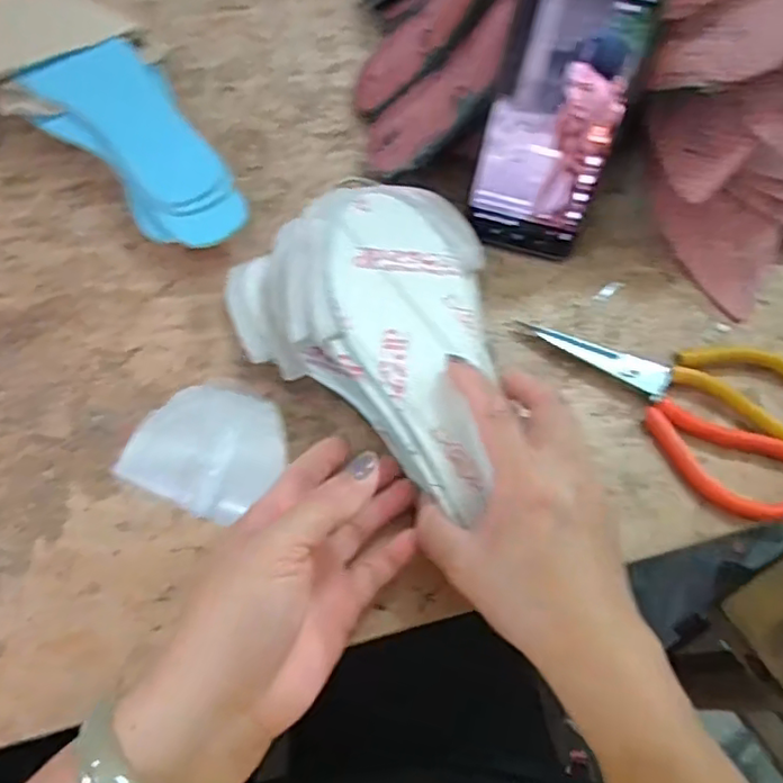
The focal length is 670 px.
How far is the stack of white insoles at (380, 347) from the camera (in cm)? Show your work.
Endpoints: (446, 199), (448, 516)
True span ≈ 17.8 cm
Span in pixels = sqrt((448 - 446)^2 + (516 - 199)^2) = 317 px
Distance = focal length * true span / span in pixels = 670 * 17.8 / 317 = 37.6 cm
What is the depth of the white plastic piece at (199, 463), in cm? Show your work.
Endpoints: (147, 416), (276, 480)
True span ≈ 8.0 cm
Span in pixels = sqrt((276 - 147)^2 + (480 - 416)^2) = 144 px
Distance = focal length * true span / span in pixels = 670 * 8.0 / 144 = 37.2 cm
